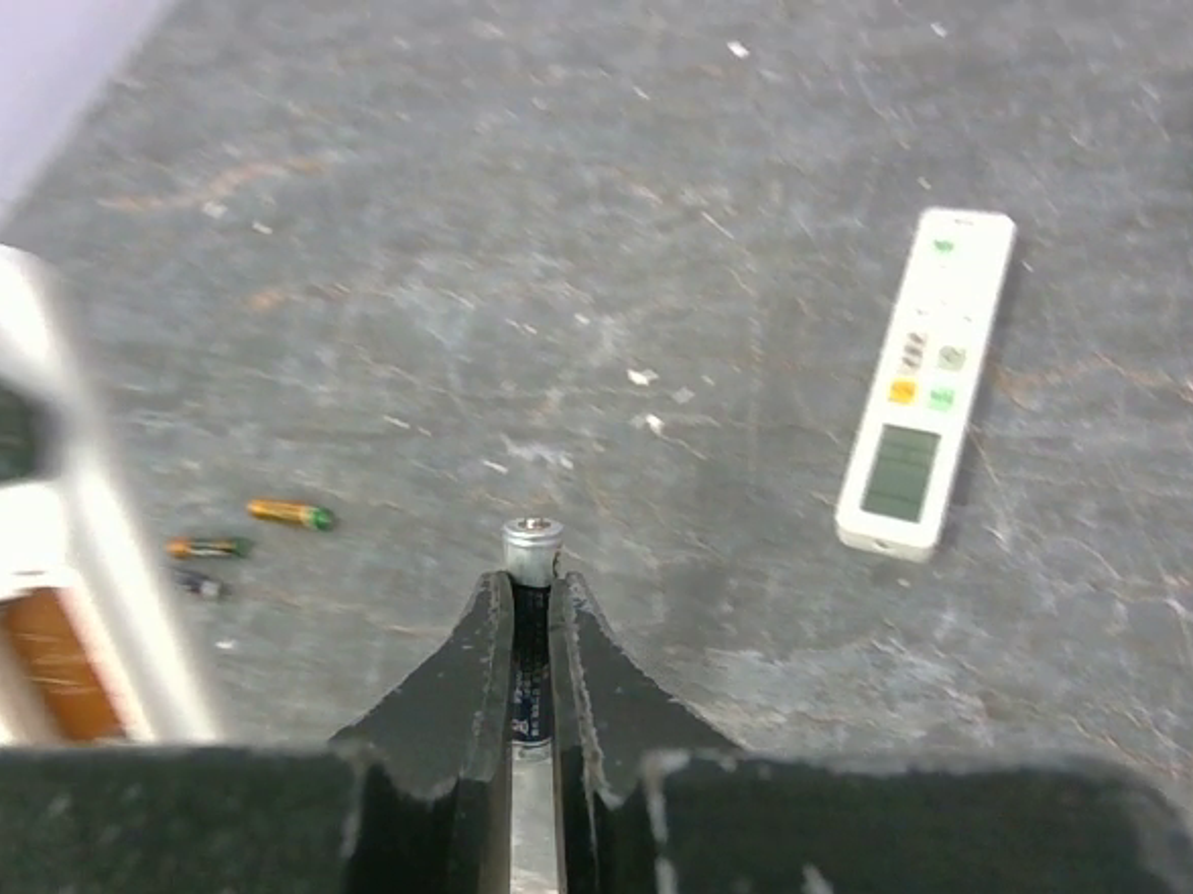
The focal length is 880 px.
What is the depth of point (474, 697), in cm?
9.1
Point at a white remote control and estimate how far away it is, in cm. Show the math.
Location: (899, 482)
Edges: (878, 368), (977, 393)
Span in pixels = √((977 - 878)² + (393 - 368)²) = 102 px
Actual span ≈ 3.7 cm
Distance = focal length × actual span / span in pixels = 880 × 3.7 / 102 = 31.9 cm
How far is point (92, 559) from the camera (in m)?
0.164
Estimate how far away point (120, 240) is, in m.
0.559
